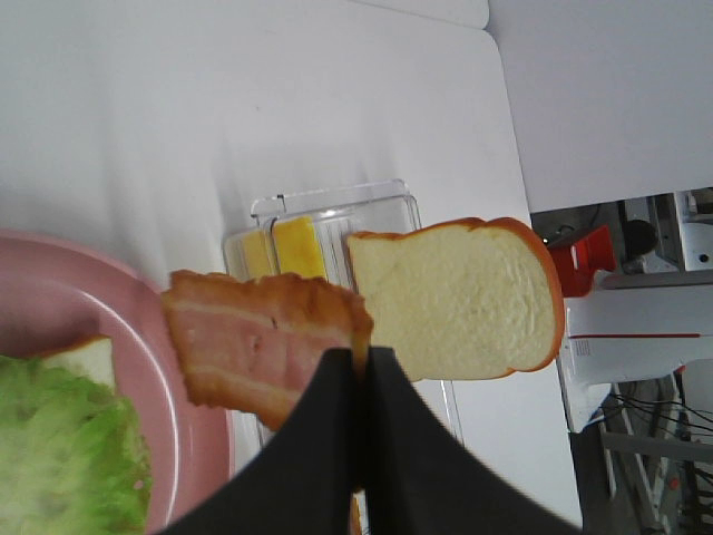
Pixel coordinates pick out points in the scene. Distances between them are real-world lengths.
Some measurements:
point-to-point distance point <177, 232>–point <706, 378>: 339 cm
farther target (point <706, 378>, point <55, 61>): point <706, 378>
depth to point <408, 243>: 36 cm
est. distance point <408, 243> to point <603, 84>: 33 cm
point <398, 436> z distance from camera: 8 cm
point <177, 232> distance to camera: 30 cm
closer one (point <311, 435>, point <603, 84>): point <311, 435>
